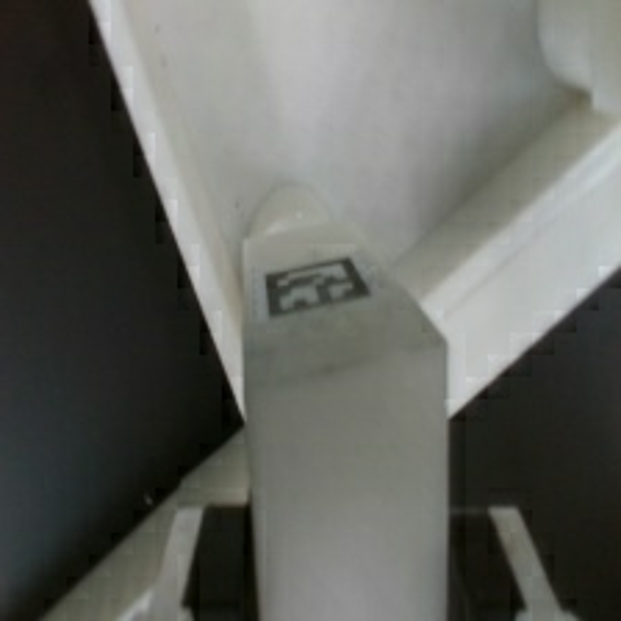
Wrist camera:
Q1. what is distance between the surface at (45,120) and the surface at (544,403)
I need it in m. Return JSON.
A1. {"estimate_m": 0.197}

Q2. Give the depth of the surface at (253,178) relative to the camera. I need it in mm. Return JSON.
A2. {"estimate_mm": 150}

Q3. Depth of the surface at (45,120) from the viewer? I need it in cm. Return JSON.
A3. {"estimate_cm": 14.1}

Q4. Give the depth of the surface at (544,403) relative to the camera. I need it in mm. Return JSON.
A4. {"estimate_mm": 186}

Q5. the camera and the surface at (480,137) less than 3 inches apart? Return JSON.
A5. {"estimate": false}

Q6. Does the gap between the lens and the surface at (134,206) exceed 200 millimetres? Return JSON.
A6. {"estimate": false}

